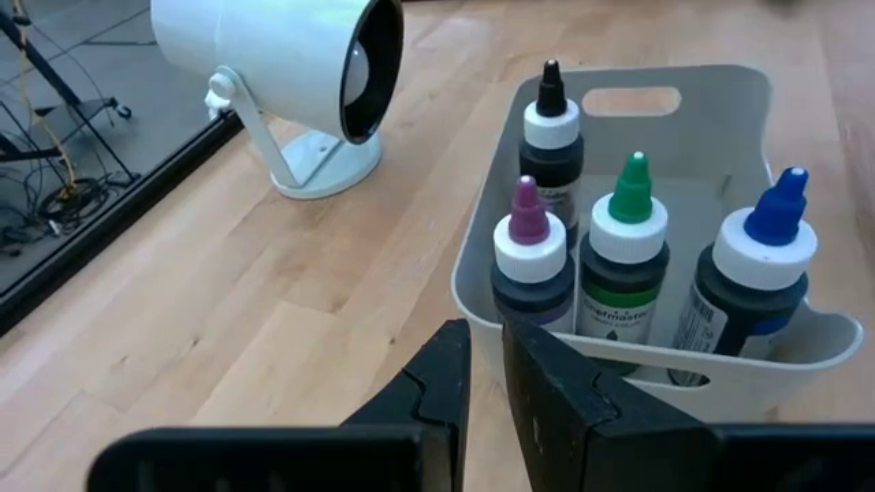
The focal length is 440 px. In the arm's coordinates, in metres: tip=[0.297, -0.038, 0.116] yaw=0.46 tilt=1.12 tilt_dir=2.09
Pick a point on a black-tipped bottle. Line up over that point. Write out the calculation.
Black-tipped bottle: pixel (551, 145)
Going straight down, the gripper lands at: (500, 487)
Offset right in the picture ≈ 0.042 m
Offset up in the picture ≈ 0.134 m
Picture right, in the arm's axes = (cos(yaw), sin(yaw)) = (cos(0.46), sin(0.46)) = (0.896, 0.444)
Picture up, in the arm's axes = (-sin(yaw), cos(yaw)) = (-0.444, 0.896)
Move = offset right * picture right + offset up * picture up = 0.042 * (0.896, 0.444) + 0.134 * (-0.444, 0.896) = (-0.022, 0.139) m
Goal = tip + move = (0.297, -0.038) + (-0.022, 0.139) = (0.275, 0.101) m
Length of the move = sqrt((-0.022)^2 + 0.139^2) = 0.141 m
Already lined up (within 0.02 m)? 0.141 >= 0.02, so no
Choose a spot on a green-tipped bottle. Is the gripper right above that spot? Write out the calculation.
Green-tipped bottle: pixel (624, 248)
Going straight down, the gripper lands at: (500, 487)
Offset right in the picture ≈ 0.053 m
Offset up in the picture ≈ 0.052 m
Picture right, in the arm's axes = (cos(yaw), sin(yaw)) = (cos(0.46), sin(0.46)) = (0.896, 0.444)
Picture up, in the arm's axes = (-sin(yaw), cos(yaw)) = (-0.444, 0.896)
Move = offset right * picture right + offset up * picture up = 0.053 * (0.896, 0.444) + 0.052 * (-0.444, 0.896) = (0.024, 0.070) m
Goal = tip + move = (0.297, -0.038) + (0.024, 0.070) = (0.321, 0.032) m
Length of the move = sqrt(0.024^2 + 0.070^2) = 0.074 m
Lined up (within 0.02 m)? 0.074 >= 0.02, so no
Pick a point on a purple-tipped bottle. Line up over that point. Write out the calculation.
Purple-tipped bottle: pixel (533, 268)
Going straight down, the gripper lands at: (500, 487)
Offset right in the picture ≈ 0.020 m
Offset up in the picture ≈ 0.047 m
Picture right, in the arm's axes = (cos(yaw), sin(yaw)) = (cos(0.46), sin(0.46)) = (0.896, 0.444)
Picture up, in the arm's axes = (-sin(yaw), cos(yaw)) = (-0.444, 0.896)
Move = offset right * picture right + offset up * picture up = 0.020 * (0.896, 0.444) + 0.047 * (-0.444, 0.896) = (-0.003, 0.051) m
Goal = tip + move = (0.297, -0.038) + (-0.003, 0.051) = (0.294, 0.013) m
Length of the move = sqrt((-0.003)^2 + 0.051^2) = 0.051 m
Already lined up (within 0.02 m)? 0.051 >= 0.02, so no
